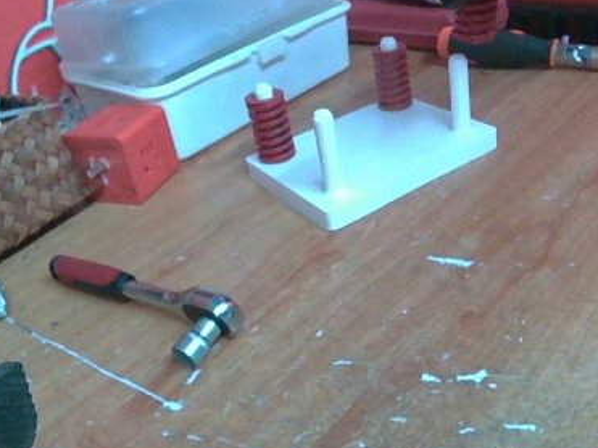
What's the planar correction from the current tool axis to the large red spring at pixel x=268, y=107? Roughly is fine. Left 0.05 metres and down 0.09 metres
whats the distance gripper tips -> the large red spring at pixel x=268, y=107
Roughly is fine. About 0.38 metres
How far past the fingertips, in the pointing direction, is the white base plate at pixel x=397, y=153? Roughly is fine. About 0.36 metres
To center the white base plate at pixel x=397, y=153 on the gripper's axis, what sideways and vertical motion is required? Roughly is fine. Right 0.05 metres and down 0.12 metres
